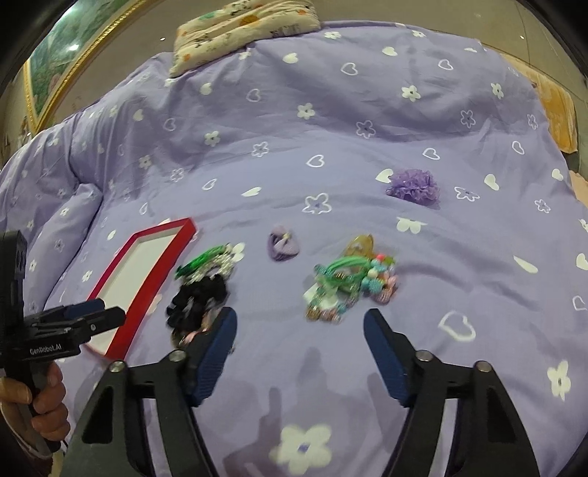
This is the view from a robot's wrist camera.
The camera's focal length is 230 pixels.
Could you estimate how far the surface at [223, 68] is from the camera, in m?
0.431 m
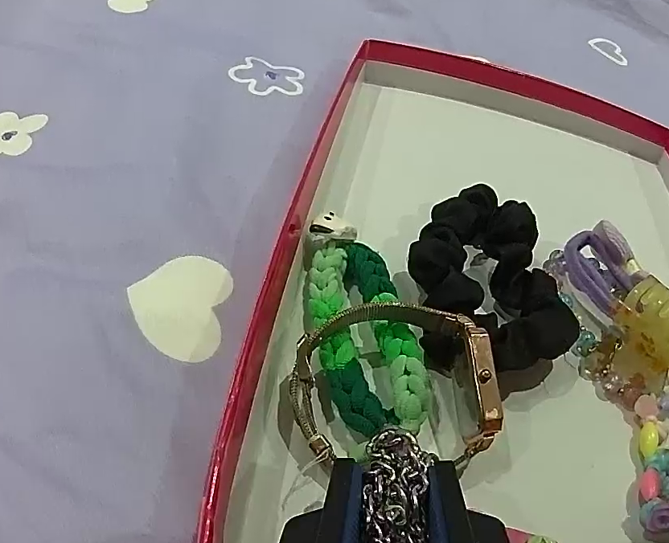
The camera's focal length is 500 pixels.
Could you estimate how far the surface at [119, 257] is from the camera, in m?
0.170 m
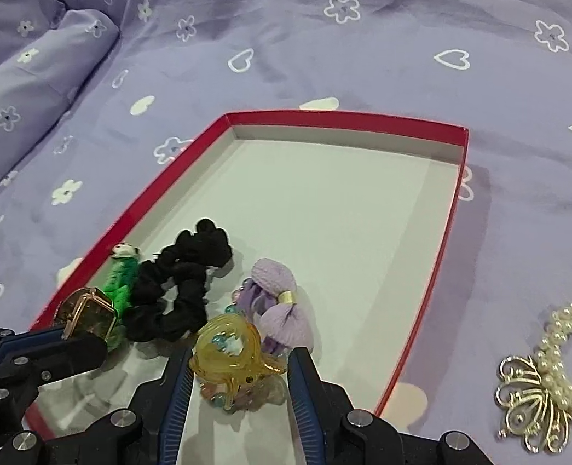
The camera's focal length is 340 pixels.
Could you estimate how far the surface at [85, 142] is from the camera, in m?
0.391 m
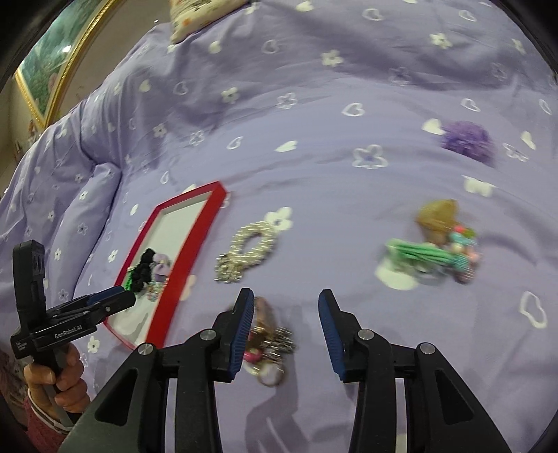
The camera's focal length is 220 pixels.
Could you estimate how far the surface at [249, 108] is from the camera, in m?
0.419 m
